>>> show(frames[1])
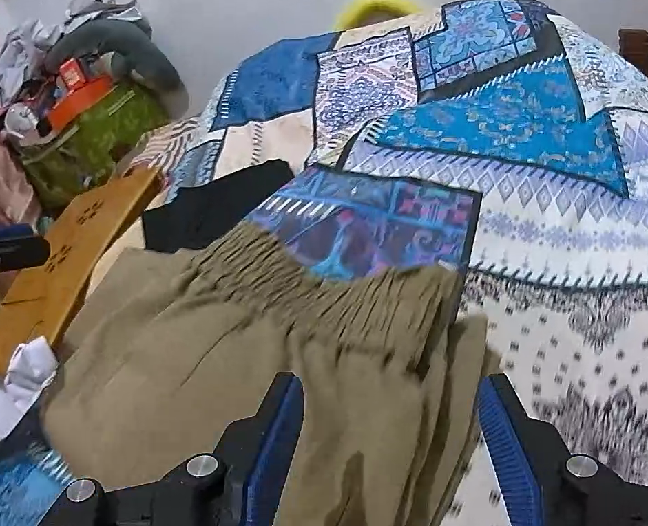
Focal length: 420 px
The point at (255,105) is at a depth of 71.2 cm.
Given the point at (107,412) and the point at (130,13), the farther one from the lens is the point at (130,13).
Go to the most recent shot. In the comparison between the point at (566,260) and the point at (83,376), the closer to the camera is the point at (83,376).
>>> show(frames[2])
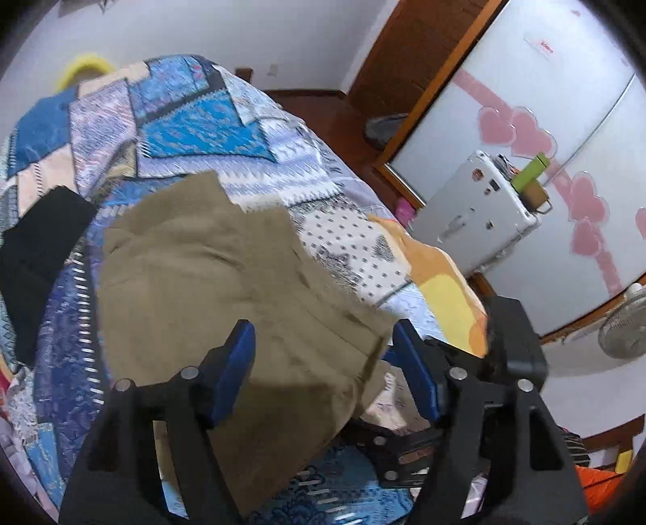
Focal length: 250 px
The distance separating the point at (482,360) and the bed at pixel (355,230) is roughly 28.6 cm.
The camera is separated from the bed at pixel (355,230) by 39.5 cm.
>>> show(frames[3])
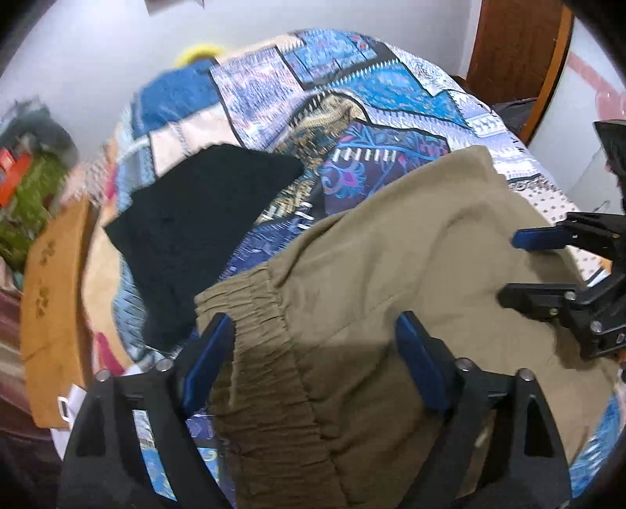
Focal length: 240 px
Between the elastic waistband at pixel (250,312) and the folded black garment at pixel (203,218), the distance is 20.7 cm.
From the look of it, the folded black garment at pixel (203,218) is 28.0 cm from the camera.
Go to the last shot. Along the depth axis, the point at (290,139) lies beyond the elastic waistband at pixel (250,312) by 18.6 cm.
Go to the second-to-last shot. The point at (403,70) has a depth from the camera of 151.0 cm.
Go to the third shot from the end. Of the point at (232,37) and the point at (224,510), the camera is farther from the point at (232,37).
